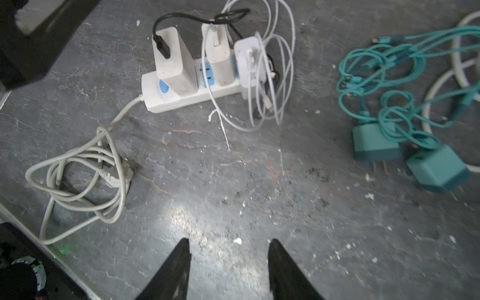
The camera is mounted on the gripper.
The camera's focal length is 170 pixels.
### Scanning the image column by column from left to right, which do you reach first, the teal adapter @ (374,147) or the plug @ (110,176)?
the plug

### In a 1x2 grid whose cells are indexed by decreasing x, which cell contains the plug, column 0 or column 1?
column 1

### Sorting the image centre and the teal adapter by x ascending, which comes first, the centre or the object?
the centre

